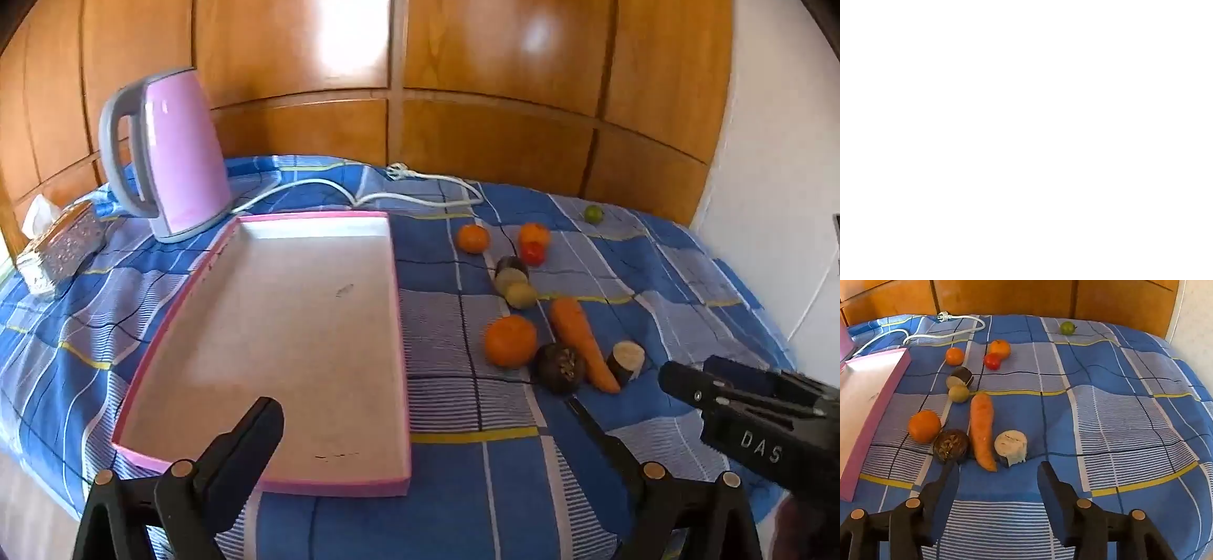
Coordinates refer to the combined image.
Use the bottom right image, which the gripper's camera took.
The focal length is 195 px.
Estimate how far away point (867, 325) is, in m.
0.493
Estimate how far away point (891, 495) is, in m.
0.174
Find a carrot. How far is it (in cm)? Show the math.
Location: (982, 429)
Opposite edges: (968, 433), (992, 431)
Span in the image = sqrt((992 - 968)^2 + (433 - 431)^2) = 24 px
Real span: about 2.6 cm
Depth = focal length * real span / span in the image = 195 * 2.6 / 24 = 21.1 cm
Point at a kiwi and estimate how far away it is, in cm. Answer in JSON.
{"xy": [959, 393], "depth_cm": 26.1}
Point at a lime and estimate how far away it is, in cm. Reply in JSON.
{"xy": [1068, 328], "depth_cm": 38.6}
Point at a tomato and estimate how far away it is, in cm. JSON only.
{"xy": [991, 361], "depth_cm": 31.3}
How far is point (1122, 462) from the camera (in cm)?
18.5
